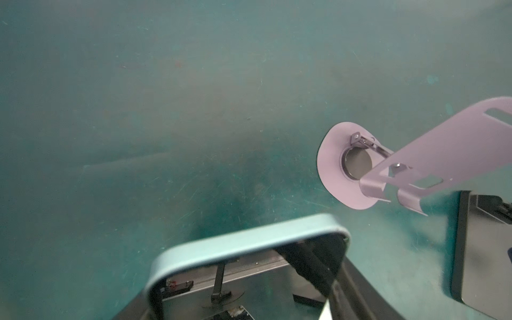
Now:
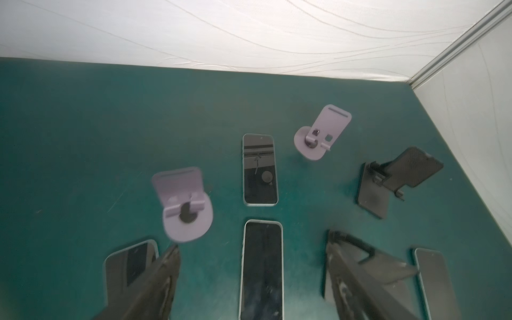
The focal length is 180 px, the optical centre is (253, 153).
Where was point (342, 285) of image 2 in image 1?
on the gripper
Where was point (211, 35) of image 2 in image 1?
out of view
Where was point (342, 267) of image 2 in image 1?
on the gripper
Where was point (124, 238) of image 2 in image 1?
out of view
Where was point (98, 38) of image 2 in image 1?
out of view
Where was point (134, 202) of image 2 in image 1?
out of view
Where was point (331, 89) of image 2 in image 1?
[387, 18]
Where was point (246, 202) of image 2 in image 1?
out of view
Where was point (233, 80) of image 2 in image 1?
[154, 10]
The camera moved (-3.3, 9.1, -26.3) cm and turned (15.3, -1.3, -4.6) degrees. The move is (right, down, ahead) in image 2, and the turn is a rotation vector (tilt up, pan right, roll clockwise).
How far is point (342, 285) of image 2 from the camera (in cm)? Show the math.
Match in image 1: it moves with the camera, so can't triangulate
Depth ≈ 8.2 cm
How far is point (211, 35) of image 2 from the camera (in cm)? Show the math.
Match in image 1: out of view, so can't triangulate
Depth ≈ 41.1 cm
